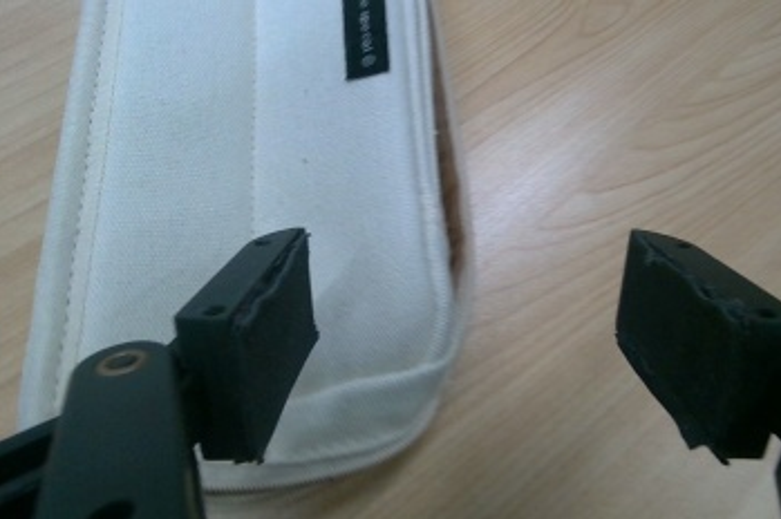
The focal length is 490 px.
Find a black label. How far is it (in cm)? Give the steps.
Location: (372, 57)
Opposite edges: (345, 40), (385, 38)
Size in pixels = sqrt((385 - 345)^2 + (40 - 38)^2) = 40 px
Real size: about 1.5 cm
Distance from the camera = focal length * real size / size in pixels = 490 * 1.5 / 40 = 18.4 cm
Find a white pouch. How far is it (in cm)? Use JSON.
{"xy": [229, 144], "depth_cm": 17.0}
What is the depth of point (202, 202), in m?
0.163
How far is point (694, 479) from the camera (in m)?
0.148
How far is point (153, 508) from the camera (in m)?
0.048
